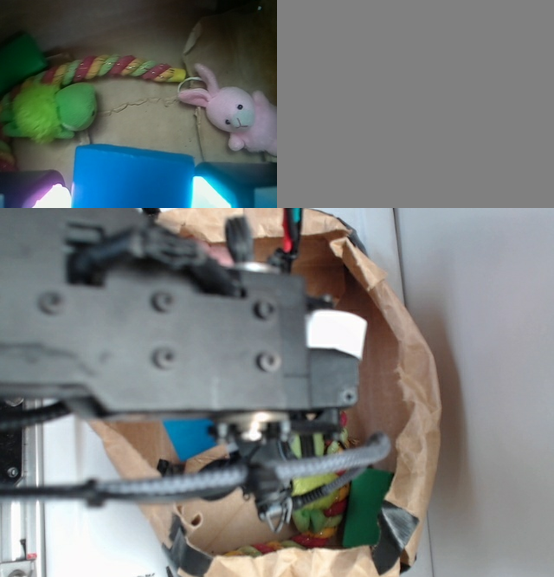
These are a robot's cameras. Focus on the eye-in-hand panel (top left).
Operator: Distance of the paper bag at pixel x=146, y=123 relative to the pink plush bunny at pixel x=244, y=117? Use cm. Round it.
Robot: 8cm.
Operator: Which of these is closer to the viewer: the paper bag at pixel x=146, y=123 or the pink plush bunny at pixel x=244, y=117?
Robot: The pink plush bunny.
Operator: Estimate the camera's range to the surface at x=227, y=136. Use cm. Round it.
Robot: 19cm.
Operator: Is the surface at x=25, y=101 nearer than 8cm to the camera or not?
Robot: No.
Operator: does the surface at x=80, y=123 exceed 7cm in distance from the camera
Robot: Yes.
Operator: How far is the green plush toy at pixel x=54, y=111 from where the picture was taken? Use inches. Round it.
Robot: 5in.
